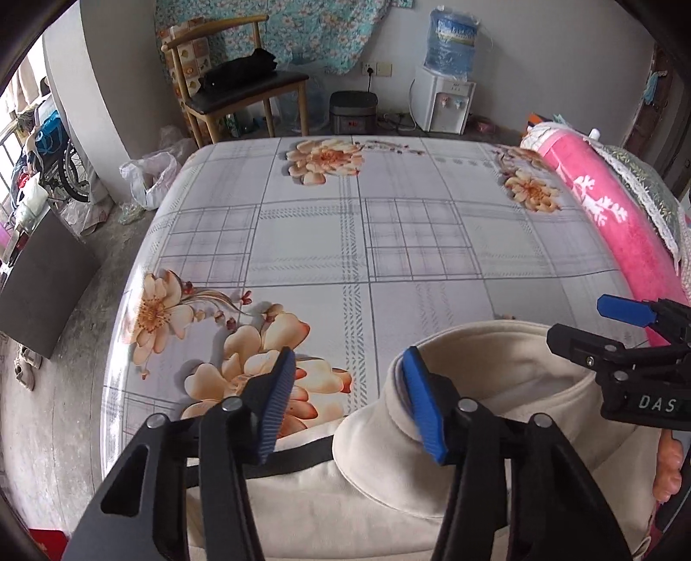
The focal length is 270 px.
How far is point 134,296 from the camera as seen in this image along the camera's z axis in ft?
0.628

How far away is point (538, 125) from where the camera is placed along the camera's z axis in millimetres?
372

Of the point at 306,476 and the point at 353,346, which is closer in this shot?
the point at 306,476

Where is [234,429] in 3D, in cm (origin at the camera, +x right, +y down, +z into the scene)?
(-3.4, 4.2, 6.8)

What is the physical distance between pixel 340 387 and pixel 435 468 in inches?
3.29

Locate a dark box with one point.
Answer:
[39,281]

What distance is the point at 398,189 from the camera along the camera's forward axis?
10.30 inches

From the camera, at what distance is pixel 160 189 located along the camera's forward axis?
873 mm

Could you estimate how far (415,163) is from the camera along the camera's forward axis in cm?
28.8

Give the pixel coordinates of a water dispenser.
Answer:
(445,99)

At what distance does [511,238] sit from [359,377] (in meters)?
0.203

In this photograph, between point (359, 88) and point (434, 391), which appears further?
point (359, 88)

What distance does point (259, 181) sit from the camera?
0.269 m

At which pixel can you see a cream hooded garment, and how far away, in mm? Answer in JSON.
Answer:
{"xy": [497, 380], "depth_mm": 146}

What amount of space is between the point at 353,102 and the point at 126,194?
1210 mm

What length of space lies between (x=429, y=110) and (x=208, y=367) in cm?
150.5

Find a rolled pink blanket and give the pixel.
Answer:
(605,216)

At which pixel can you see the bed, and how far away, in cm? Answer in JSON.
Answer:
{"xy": [389, 242], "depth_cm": 22.4}

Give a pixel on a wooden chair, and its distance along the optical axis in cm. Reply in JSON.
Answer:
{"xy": [242, 91], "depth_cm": 63.0}

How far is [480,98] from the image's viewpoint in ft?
3.837

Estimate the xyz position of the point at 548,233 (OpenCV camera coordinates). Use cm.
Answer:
(23.2, -6.6, 23.4)

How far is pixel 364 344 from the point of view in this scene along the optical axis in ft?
0.588

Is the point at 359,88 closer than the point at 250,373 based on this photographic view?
No
